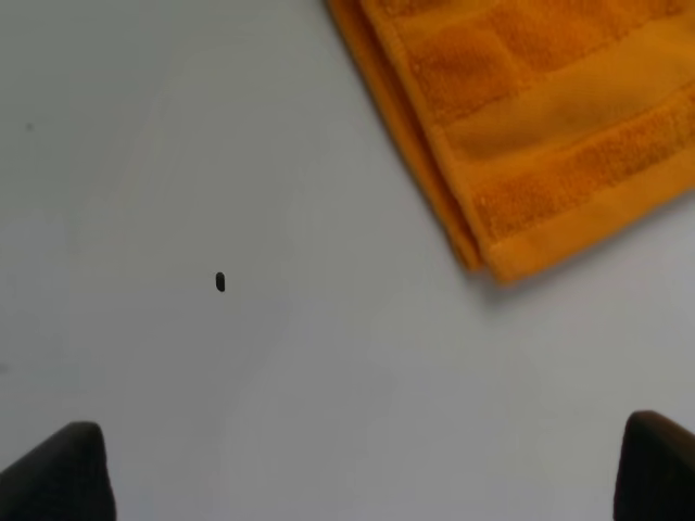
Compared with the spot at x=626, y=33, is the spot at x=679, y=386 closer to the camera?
no
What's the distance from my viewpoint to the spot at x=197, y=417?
244 mm
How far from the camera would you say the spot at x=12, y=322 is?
224 mm
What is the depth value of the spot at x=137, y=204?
223 mm
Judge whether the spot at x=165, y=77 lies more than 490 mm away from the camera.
no
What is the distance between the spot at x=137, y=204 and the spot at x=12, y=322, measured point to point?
58 mm
